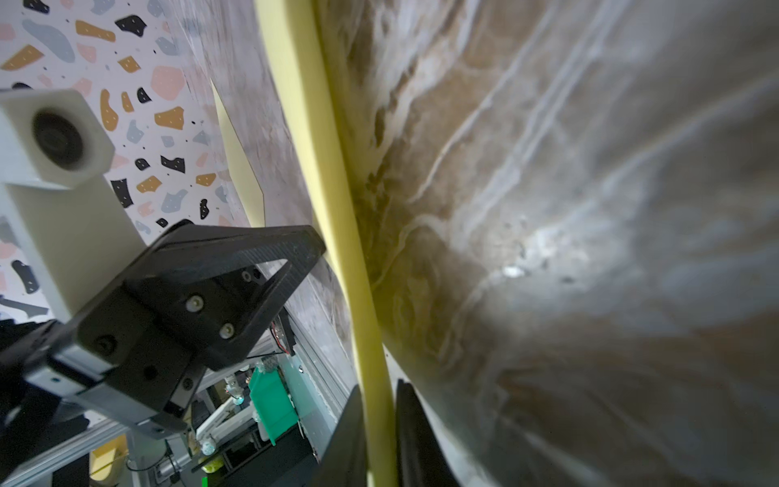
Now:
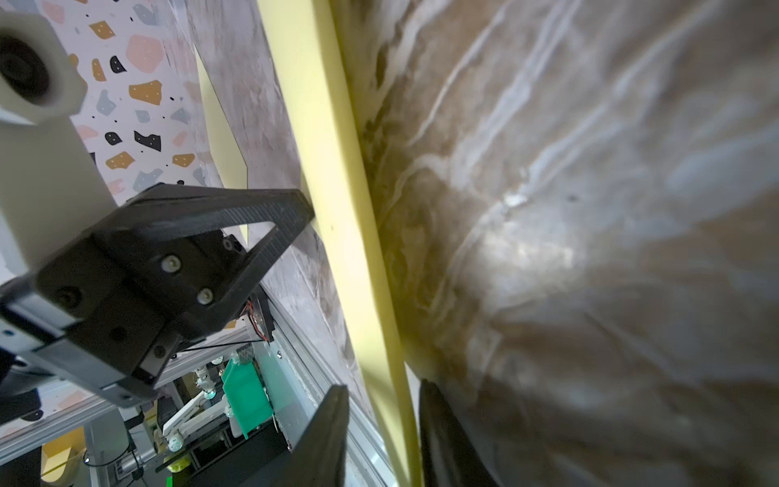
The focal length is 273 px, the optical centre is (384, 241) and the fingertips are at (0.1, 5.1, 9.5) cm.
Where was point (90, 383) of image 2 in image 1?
[127, 419]
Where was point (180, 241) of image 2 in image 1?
[202, 282]
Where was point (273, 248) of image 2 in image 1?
[288, 283]
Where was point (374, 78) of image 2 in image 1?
[374, 136]
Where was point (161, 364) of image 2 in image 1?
[190, 395]
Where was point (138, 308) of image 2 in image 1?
[166, 346]
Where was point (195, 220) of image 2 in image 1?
[215, 263]
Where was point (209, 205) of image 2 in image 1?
[227, 247]
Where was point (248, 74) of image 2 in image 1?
[260, 112]
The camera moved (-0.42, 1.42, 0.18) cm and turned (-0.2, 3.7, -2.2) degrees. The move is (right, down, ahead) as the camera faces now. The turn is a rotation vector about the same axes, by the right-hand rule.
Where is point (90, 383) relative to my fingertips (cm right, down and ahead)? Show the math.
Match in image 1: (127, 419)
Lens distortion: small, but non-square pixels can throw off triangulation
Estimated depth ≈ 10.9 cm
Right of the camera ≈ -11.8 cm
Down from the camera ≈ 5.3 cm
From the fingertips = (right, down, depth) - fingertips = (-11.8, 5.3, 10.9) - (0.1, 5.1, 9.5) = (-11.9, 0.2, 1.4) cm
Between the fingers? no
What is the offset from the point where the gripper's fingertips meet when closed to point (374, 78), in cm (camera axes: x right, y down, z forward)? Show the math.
Match in image 1: (374, 136)
Lens distortion: small
With the camera's turn undone = (374, 136) rotated by (0.2, -3.7, 2.2) degrees = (360, 134)
Shift in y = 134 - 78 = 56 px
Pixels from centre = 134 - 241 = -107 px
Depth = (focal length * move down - pixels from centre * move ahead) / shift = (273 * 1.42 - (-107) * 0.18) / 56 = (387.66 - (-19.26)) / 56 = 406.92 / 56 = 7.3 cm
Right of the camera ≈ -0.3 cm
Down from the camera ≈ -4.1 cm
From the fingertips = (right, down, depth) - fingertips = (-0.3, -4.1, 7.3) - (0.1, 5.1, 9.5) = (-0.4, -9.2, -2.2) cm
Between the fingers? no
